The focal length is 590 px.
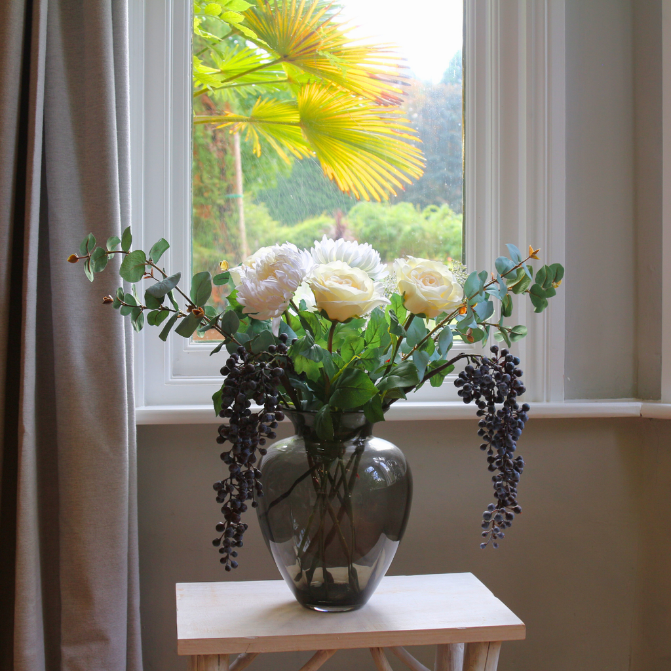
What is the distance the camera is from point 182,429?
1.28 metres

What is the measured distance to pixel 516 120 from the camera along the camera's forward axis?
1.40m

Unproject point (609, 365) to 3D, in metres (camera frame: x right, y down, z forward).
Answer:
(0.65, 0.07, 1.40)

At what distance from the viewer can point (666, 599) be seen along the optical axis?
129 cm

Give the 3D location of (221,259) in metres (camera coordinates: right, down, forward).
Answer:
(-0.27, -0.18, 1.39)

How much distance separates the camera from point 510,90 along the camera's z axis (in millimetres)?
1401

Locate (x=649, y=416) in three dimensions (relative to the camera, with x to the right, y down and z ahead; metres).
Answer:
(0.69, 0.18, 1.30)

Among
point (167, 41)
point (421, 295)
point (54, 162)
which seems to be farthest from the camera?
point (167, 41)

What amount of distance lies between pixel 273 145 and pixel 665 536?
1.27 m

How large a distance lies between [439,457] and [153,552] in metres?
0.66

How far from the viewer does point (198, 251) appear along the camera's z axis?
4.57 feet

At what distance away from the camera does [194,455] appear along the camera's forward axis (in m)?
1.28

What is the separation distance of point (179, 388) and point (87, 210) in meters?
0.44

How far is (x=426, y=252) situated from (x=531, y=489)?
0.61m

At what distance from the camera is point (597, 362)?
55.1 inches

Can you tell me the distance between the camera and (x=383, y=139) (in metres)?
1.44

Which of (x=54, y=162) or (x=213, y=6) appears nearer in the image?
(x=54, y=162)

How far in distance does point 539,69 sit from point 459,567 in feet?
3.77

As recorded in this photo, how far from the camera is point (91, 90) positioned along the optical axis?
108 cm

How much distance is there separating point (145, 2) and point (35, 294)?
2.41 feet

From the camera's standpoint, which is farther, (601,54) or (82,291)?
(601,54)

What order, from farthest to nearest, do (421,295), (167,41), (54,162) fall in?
1. (167,41)
2. (54,162)
3. (421,295)

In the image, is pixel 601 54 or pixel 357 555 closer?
pixel 357 555
